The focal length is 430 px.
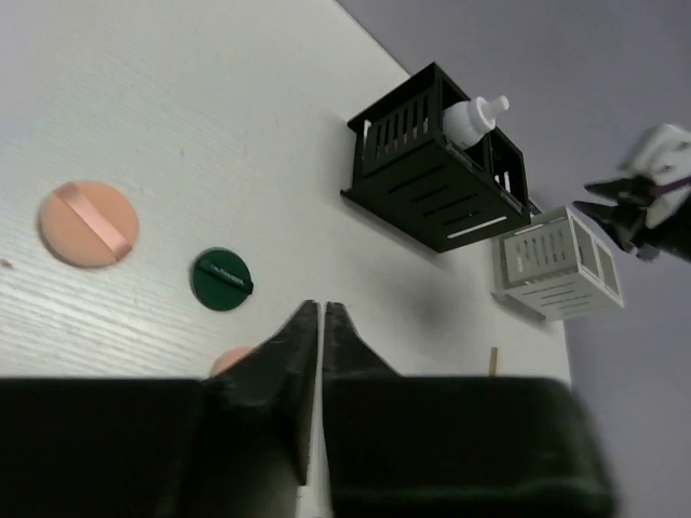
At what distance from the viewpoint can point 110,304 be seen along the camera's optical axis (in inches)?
11.19

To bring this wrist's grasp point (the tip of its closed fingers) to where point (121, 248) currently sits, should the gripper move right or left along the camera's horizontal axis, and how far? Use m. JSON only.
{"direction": "left", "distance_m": 0.143}

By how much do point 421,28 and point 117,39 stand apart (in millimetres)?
424

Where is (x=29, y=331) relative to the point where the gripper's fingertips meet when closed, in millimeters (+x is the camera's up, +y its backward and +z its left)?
(-24, -100, 178)

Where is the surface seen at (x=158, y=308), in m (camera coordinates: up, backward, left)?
(-0.032, -0.305, 0.129)

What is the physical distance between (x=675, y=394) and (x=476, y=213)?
550mm

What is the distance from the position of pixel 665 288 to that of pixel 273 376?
3.096 feet

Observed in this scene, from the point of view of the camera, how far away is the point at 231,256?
1.157ft

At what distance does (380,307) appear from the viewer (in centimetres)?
47.1

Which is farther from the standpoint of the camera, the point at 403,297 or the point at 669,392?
the point at 669,392

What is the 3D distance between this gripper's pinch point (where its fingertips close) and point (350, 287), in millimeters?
299

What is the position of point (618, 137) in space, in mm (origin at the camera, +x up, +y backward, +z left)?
(217, -725, -486)

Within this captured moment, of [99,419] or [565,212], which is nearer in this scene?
[99,419]

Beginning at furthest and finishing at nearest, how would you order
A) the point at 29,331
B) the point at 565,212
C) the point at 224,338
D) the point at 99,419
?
the point at 565,212 > the point at 224,338 > the point at 29,331 > the point at 99,419

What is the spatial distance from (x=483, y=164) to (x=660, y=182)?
163 millimetres

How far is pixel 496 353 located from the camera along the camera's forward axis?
24.26 inches

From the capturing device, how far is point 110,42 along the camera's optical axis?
334mm

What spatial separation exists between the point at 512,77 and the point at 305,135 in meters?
0.39

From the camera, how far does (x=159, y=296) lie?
0.31m

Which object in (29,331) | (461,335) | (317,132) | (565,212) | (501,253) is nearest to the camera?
(29,331)

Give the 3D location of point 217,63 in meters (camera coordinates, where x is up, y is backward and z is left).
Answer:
(0.192, -0.404, 0.115)

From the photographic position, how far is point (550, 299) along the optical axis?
2.168 feet

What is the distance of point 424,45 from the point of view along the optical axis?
621 millimetres

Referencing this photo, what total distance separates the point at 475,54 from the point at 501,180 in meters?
0.23

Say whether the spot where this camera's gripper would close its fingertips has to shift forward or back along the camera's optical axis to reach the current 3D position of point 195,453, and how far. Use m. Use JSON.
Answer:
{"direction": "back", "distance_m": 0.116}

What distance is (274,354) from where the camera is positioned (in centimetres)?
9.4

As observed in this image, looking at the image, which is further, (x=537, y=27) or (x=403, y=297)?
(x=537, y=27)
